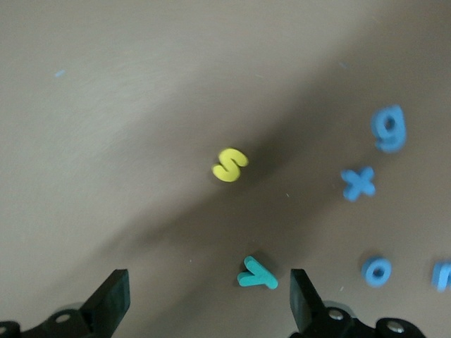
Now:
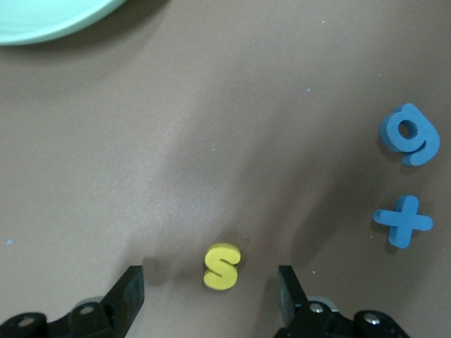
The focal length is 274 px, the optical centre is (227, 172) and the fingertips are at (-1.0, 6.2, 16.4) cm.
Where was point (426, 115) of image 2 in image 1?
[402, 119]
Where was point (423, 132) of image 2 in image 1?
[397, 128]
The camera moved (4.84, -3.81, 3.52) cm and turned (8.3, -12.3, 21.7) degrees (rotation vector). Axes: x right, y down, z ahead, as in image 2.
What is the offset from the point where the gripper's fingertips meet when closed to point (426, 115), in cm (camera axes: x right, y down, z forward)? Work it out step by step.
Same point in image 1: (402, 119)
Lens distortion: small
Corrected for the turn = (402, 119) rotated by (-8.3, 12.3, -21.7) degrees = (457, 73)
Shift in y = 73 − 115 = -42 px
Pixels from centre = 73 − 172 = -99 px
Depth = (focal length × move down − pixels from centre × move ahead) ÷ shift = (274 × (-3.81) − (-99) × 3.52) ÷ (-42) = (-1043.94 − (-348.48)) ÷ (-42) = -695.46 ÷ (-42) = 16.6 cm
Right of the camera = (x − centre x) × depth ÷ focal length = (426 − 227) × 16.6 ÷ 274 = 12.1 cm
Down from the camera = (y − centre y) × depth ÷ focal length = (115 − 172) × 16.6 ÷ 274 = -3.5 cm
From the fingertips = (right, down, depth) − fingertips = (12.1, -3.5, 16.6) − (-1.0, 6.2, 16.4) = (13.1, -9.7, 0.2) cm
Is that point where the fingertips would close? no
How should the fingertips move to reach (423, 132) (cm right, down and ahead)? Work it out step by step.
Same point in image 1: (397, 128)
Lens distortion: small
Corrected for the turn = (397, 128) rotated by (-8.3, 12.3, -21.7) degrees = (457, 84)
Shift in y = 84 − 132 = -48 px
Pixels from centre = 84 − 172 = -88 px
Depth = (focal length × move down − pixels from centre × move ahead) ÷ shift = (274 × (-3.81) − (-88) × 3.52) ÷ (-48) = (-1043.94 − (-309.76)) ÷ (-48) = -734.18 ÷ (-48) = 15.3 cm
Right of the camera = (x − centre x) × depth ÷ focal length = (423 − 227) × 15.3 ÷ 274 = 10.9 cm
Down from the camera = (y − centre y) × depth ÷ focal length = (132 − 172) × 15.3 ÷ 274 = -2.2 cm
From the fingertips = (right, down, depth) − fingertips = (10.9, -2.2, 15.3) − (-1.0, 6.2, 16.4) = (11.9, -8.4, -1.1) cm
Is that point where the fingertips would close? no
